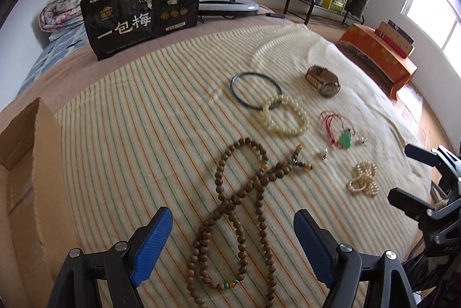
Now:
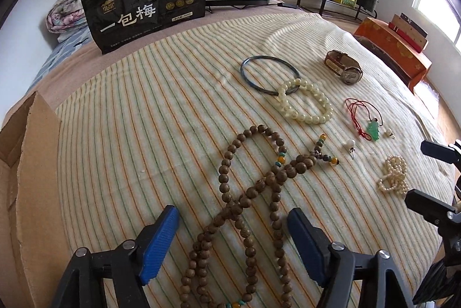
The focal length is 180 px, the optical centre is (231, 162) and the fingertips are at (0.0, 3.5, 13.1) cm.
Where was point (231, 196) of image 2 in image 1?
[225, 195]
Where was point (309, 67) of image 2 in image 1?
[291, 82]
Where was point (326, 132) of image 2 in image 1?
[303, 142]
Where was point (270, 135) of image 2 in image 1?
[255, 146]
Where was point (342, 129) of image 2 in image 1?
[317, 139]
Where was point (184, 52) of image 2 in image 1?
[179, 66]
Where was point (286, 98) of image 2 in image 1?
[269, 113]
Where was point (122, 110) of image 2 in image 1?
[125, 120]
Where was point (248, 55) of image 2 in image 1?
[237, 71]
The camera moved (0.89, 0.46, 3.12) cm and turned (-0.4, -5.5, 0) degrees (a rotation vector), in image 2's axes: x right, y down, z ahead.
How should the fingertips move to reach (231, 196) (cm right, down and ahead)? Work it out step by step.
In image 1: (225, 195)
Lens distortion: small
Without the rotation = (225, 195) rotated by (0.4, 5.5, 0) degrees = (242, 194)
Shift in x = 242 - 231 = 11 px
Pixels from centre = 242 - 231 = 11 px
Depth = (focal length × move right - pixels from centre × move ahead) / shift = (180 × 0.89 - 11 × 3.12) / 11 = (160.2 - 34.32) / 11 = 125.88 / 11 = 11.4 cm
Right of the camera = (x - centre x) × depth / focal length = (231 - 231) × 11.4 / 180 = 0.0 cm
Down from the camera = (y - centre y) × depth / focal length = (196 - 162) × 11.4 / 180 = 2.2 cm
From the fingertips = (right, down, depth) - fingertips = (0.0, 2.2, 11.4) - (0.0, 3.5, 13.1) = (0.0, -1.3, -1.7) cm
Would closing now pinch that exact spot? maybe
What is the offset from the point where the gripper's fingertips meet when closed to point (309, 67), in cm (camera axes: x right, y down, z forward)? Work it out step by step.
In image 1: (291, 82)
Lens distortion: too large to triangulate
Depth ≈ 19.4 cm
Right of the camera ≈ 10.3 cm
Down from the camera ≈ -12.4 cm
From the fingertips = (right, down, depth) - fingertips = (10.3, -12.4, 19.4) - (0.0, 3.5, 13.1) = (10.3, -15.9, 6.3) cm
Would closing now pinch that exact spot? no
